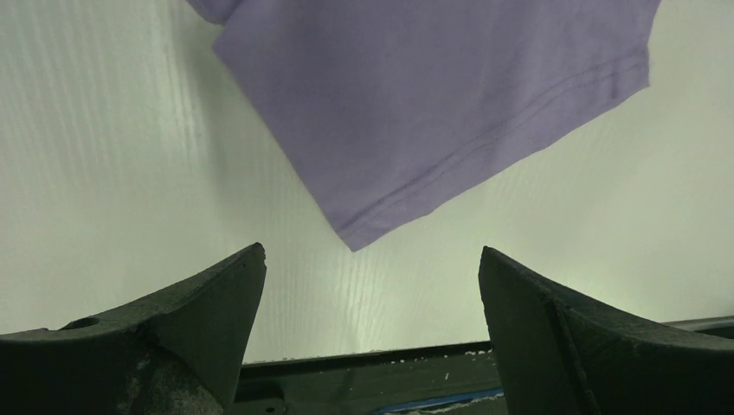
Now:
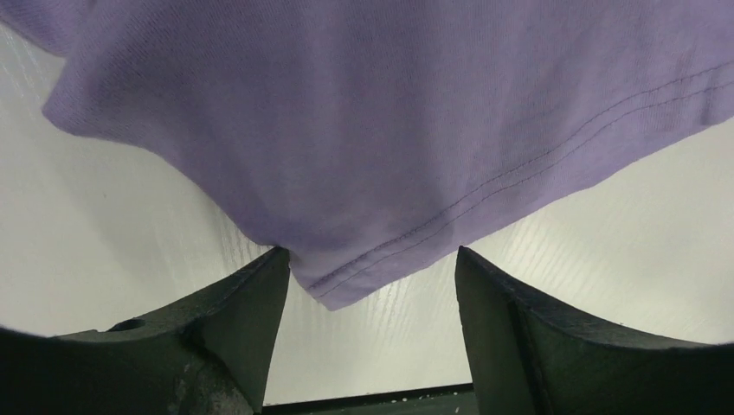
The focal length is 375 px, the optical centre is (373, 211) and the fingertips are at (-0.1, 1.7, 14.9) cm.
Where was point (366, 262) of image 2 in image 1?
[382, 205]
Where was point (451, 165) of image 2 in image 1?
[447, 124]
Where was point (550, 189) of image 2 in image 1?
[517, 147]
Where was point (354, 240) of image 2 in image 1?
[375, 183]
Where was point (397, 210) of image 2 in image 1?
[407, 158]
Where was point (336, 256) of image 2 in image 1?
[362, 196]
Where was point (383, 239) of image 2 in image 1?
[396, 184]
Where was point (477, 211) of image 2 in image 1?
[465, 163]
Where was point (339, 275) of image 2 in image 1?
[362, 217]
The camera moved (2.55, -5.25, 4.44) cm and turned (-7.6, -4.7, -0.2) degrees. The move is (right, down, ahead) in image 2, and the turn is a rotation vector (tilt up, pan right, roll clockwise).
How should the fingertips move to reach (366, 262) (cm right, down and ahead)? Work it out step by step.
Same point in image 1: (382, 205)
Lens distortion: small
Without the rotation = (382, 205) rotated by (7.6, 4.7, 0.2) degrees = (413, 155)
Parallax in y = 155 - 262 = -107 px
Pixels from centre = 155 - 211 = -56 px
Depth = (focal length × move down - pixels from centre × move ahead) / parallax = (375 × (-5.25) - (-56) × 4.44) / (-107) = (-1968.75 - (-248.64)) / (-107) = -1720.11 / (-107) = 16.1 cm
Right of the camera = (x - centre x) × depth / focal length = (366 - 373) × 16.1 / 375 = -0.3 cm
Down from the camera = (y - centre y) × depth / focal length = (262 - 211) × 16.1 / 375 = 2.2 cm
Offset = (right, down, depth) - fingertips = (-0.3, 2.2, 16.1) - (-0.1, 1.7, 14.9) = (-0.2, 0.5, 1.2) cm
Between the fingers? maybe
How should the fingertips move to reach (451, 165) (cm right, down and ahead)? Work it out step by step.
Same point in image 1: (447, 124)
Lens distortion: small
Without the rotation = (447, 124) rotated by (7.6, 4.7, 0.2) degrees = (484, 67)
Parallax in y = 67 - 165 = -98 px
Pixels from centre = 67 - 211 = -144 px
Depth = (focal length × move down - pixels from centre × move ahead) / parallax = (375 × (-5.25) - (-144) × 4.44) / (-98) = (-1968.75 - (-639.36)) / (-98) = -1329.39 / (-98) = 13.6 cm
Right of the camera = (x - centre x) × depth / focal length = (451 - 373) × 13.6 / 375 = 2.8 cm
Down from the camera = (y - centre y) × depth / focal length = (165 - 211) × 13.6 / 375 = -1.7 cm
Offset = (right, down, depth) - fingertips = (2.8, -1.7, 13.6) - (-0.1, 1.7, 14.9) = (2.9, -3.4, -1.3) cm
Between the fingers? no
